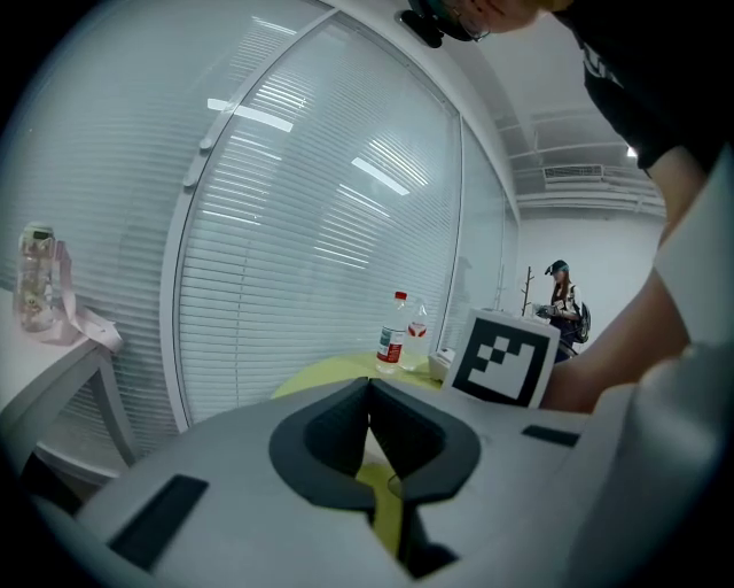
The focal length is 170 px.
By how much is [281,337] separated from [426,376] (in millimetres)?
438

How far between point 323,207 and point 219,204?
0.931 ft

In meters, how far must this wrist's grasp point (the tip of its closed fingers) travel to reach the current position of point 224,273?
0.445

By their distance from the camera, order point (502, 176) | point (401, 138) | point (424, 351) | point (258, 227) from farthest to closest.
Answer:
point (502, 176), point (424, 351), point (401, 138), point (258, 227)

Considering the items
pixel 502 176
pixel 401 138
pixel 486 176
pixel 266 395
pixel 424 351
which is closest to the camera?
pixel 266 395

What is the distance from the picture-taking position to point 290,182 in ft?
1.333

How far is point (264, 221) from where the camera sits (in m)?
0.392

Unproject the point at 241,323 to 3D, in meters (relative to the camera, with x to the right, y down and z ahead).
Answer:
(-0.328, 0.078, 0.389)

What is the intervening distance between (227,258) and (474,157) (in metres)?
1.662

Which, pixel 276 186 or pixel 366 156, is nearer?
pixel 276 186

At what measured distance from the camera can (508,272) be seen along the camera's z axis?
1843mm

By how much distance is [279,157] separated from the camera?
37.2 centimetres

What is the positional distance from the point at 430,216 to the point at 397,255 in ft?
0.987

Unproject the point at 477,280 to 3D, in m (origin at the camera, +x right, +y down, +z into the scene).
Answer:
(0.827, -0.093, 1.172)

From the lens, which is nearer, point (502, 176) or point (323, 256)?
point (323, 256)

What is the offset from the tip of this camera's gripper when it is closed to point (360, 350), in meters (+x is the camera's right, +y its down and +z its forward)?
(-0.034, 0.164, 0.522)

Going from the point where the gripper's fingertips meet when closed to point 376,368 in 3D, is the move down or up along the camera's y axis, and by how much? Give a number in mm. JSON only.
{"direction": "down", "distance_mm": 160}

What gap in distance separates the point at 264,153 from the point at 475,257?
1293 mm

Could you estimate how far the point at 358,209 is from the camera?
1.797 ft

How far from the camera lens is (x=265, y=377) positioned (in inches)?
17.15

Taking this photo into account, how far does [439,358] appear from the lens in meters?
0.463

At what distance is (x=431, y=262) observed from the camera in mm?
817

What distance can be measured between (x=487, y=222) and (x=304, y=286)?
1.517m

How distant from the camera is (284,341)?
0.465 m

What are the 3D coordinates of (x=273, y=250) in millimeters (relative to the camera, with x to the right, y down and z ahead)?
(-249, -112, 419)

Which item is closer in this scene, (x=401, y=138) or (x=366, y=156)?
(x=366, y=156)

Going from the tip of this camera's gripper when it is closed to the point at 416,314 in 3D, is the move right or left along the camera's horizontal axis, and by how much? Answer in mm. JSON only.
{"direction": "right", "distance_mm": 142}
